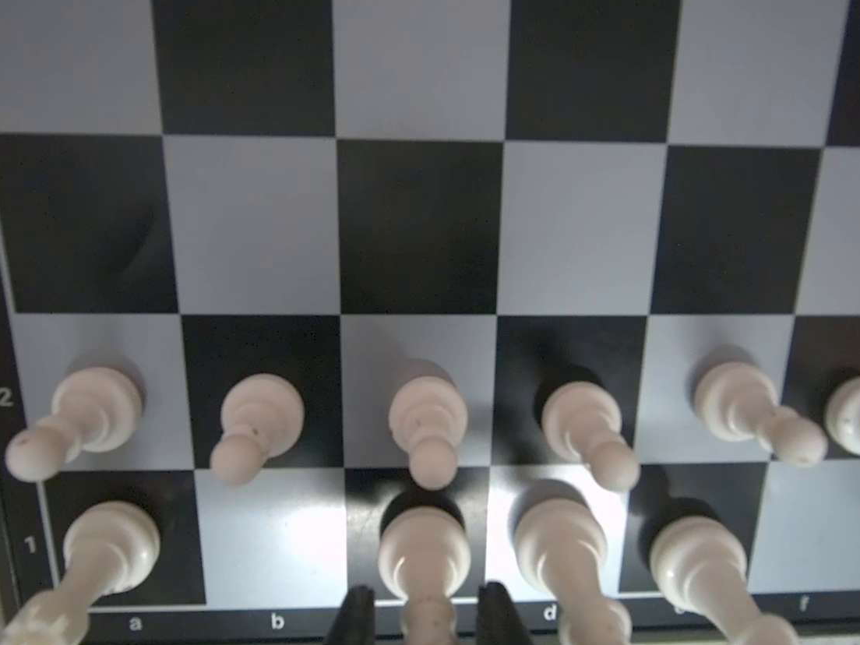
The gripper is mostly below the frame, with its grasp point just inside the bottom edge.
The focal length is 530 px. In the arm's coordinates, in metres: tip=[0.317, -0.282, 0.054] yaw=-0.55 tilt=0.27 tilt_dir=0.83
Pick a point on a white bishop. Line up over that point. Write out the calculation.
White bishop: pixel (421, 555)
Going straight down, the gripper lands at: (425, 623)
Gap right in the picture ≈ 0.000 m
Gap up in the picture ≈ 0.004 m
Picture right, in the arm's axes = (cos(yaw), sin(yaw)) = (cos(-0.55), sin(-0.55)) = (0.853, -0.523)
Picture up, in the arm's axes = (-sin(yaw), cos(yaw)) = (0.523, 0.853)
Move = gap right × picture right + gap up × picture up = 0.000 × (0.853, -0.523) + 0.004 × (0.523, 0.853) = (0.002, 0.003) m
Target = tip + move = (0.317, -0.282) + (0.002, 0.003) = (0.319, -0.279) m
Distance to move = √(0.002² + 0.003²) = 0.004 m
Lined up to begin with (within 0.02 m)? 0.004 < 0.02, so yes
